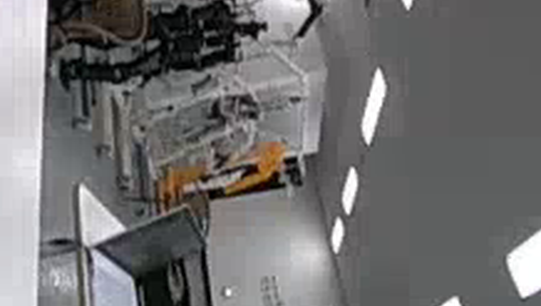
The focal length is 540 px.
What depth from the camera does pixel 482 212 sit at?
161.20 inches

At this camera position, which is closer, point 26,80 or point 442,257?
point 26,80

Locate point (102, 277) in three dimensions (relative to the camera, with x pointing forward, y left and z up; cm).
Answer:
(115.1, 37.1, -27.5)

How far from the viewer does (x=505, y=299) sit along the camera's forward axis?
3976 millimetres

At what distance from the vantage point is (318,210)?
9449mm

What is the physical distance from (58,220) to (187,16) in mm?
1442

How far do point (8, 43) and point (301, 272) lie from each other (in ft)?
29.434

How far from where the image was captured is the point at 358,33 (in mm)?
6377

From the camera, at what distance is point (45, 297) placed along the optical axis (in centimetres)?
270.1

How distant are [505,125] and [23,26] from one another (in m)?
3.380

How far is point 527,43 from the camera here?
10.372ft

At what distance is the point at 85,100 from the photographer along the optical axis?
11.631ft

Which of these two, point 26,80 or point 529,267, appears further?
point 529,267

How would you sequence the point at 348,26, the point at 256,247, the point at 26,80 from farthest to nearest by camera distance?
the point at 256,247 > the point at 348,26 > the point at 26,80

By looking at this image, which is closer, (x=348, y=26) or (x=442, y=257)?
(x=442, y=257)

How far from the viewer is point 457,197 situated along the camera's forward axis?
448.8 centimetres

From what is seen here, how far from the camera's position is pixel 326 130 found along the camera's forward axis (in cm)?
894.8

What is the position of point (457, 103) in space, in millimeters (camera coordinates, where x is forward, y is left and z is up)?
(4186, -1346, 364)

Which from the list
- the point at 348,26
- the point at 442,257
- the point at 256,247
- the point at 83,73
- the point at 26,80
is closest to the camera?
the point at 26,80

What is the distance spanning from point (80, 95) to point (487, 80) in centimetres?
266.5

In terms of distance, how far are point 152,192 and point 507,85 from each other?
3665 millimetres

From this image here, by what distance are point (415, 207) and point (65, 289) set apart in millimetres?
3634

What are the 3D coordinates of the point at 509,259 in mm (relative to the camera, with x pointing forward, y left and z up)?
(3702, -1509, -686)
